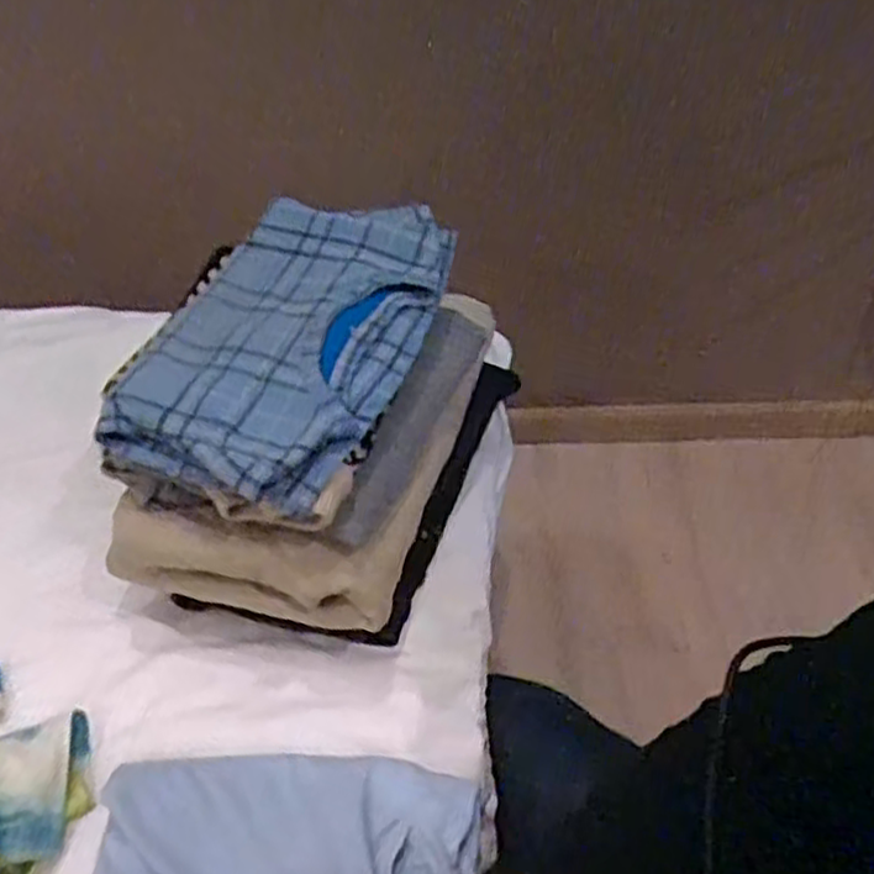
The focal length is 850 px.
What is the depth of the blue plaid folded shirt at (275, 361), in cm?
61.9
